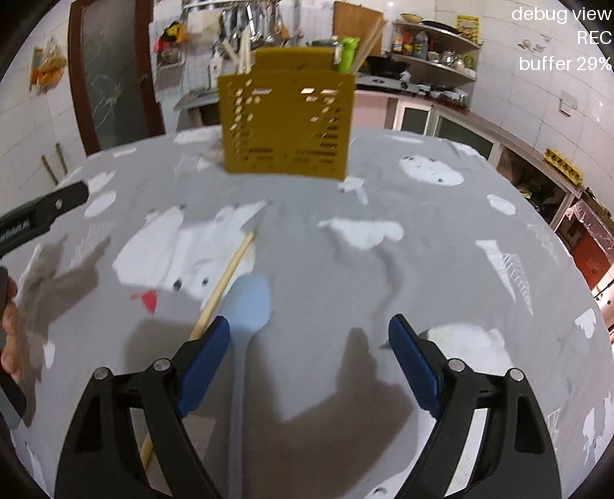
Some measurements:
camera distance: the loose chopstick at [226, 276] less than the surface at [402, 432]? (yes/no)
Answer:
no
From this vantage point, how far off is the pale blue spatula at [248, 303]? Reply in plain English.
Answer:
It's 0.154 m away.
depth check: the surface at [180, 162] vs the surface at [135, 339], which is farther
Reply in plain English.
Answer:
I think the surface at [180, 162].
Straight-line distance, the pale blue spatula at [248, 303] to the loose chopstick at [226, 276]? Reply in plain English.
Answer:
Approximately 0.030 m.
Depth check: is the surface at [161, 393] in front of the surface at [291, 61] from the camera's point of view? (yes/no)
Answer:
yes
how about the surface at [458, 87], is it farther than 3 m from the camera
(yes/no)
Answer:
no
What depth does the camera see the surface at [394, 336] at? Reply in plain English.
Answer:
Its depth is about 0.105 m.
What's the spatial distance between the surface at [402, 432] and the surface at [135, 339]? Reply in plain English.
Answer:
About 0.181 m.
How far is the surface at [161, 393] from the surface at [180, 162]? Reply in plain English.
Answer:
Around 0.351 m.
